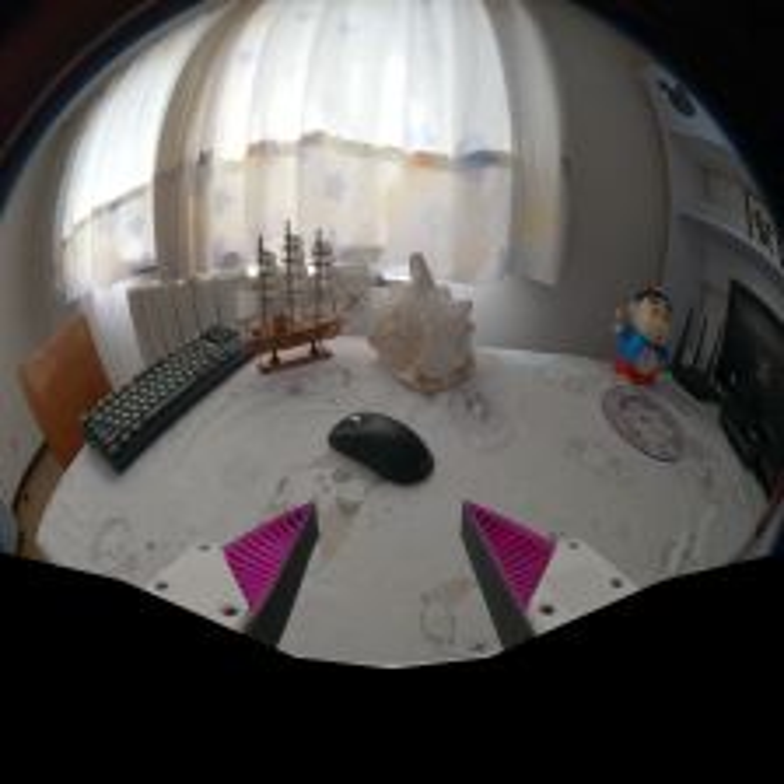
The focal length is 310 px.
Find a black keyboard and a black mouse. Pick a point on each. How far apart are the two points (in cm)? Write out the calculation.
Black keyboard: pixel (166, 393), depth ≈ 34.7 cm
Black mouse: pixel (383, 446), depth ≈ 31.9 cm
Gap across the image ≈ 31.6 cm
Depth gap = 34.7 - 31.9 = 2.8 cm
Distance = √(gap across the image² + depth gap²) = √(31.6² + 2.8²) = 31.7 cm
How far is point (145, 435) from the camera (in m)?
0.29
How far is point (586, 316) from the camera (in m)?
0.78
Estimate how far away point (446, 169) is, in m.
0.55
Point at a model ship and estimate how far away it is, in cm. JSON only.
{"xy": [299, 295], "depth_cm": 44.1}
